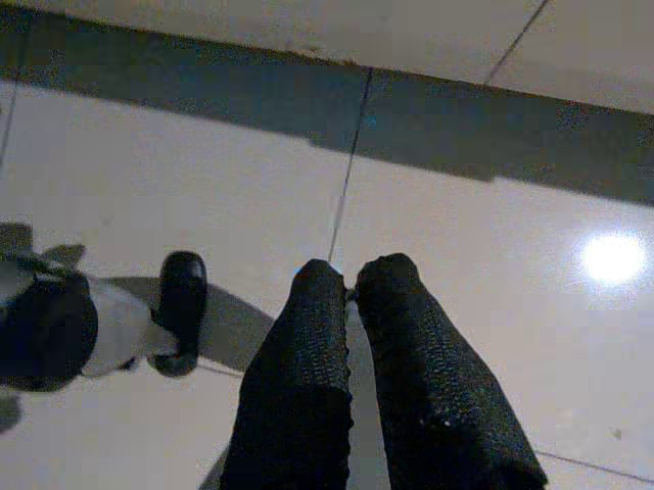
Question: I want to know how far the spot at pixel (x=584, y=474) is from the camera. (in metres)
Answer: 0.605 metres.

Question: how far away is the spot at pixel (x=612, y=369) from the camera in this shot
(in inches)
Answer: 23.8 inches.

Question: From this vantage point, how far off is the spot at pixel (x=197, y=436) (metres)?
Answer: 0.625 metres.

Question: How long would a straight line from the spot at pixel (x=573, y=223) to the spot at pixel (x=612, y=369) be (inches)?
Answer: 8.7 inches.

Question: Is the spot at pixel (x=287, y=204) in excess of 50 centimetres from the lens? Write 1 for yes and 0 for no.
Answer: 1

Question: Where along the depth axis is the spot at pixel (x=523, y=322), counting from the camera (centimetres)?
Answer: 61.1 centimetres.

